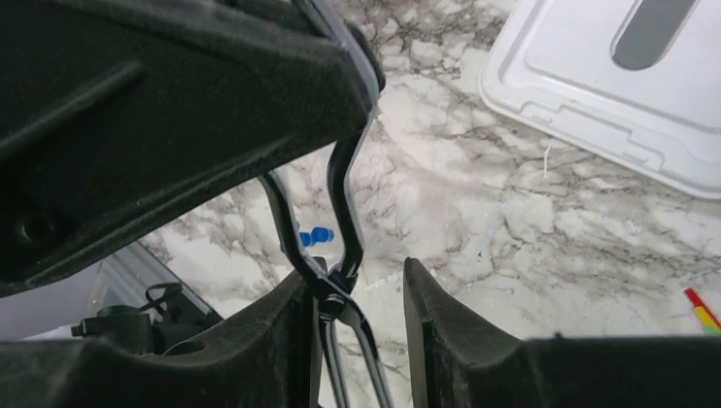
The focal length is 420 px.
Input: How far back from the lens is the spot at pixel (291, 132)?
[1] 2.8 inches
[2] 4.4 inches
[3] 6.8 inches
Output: [1] 2.8 inches
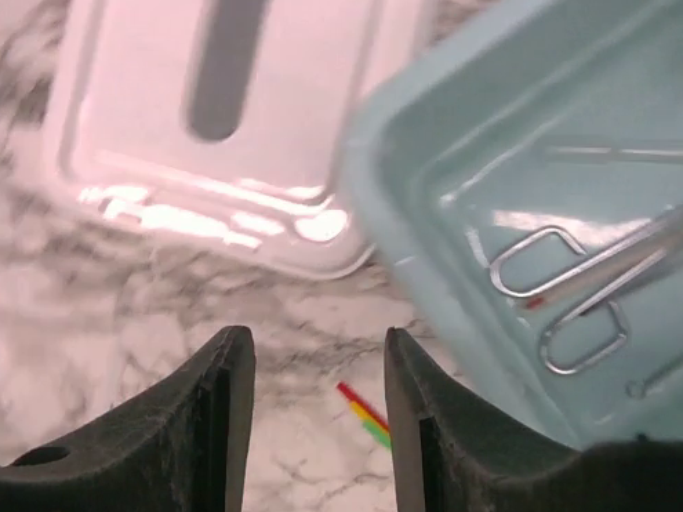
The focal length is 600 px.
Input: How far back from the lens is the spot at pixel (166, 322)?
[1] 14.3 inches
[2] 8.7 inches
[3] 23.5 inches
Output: [1] 14.3 inches
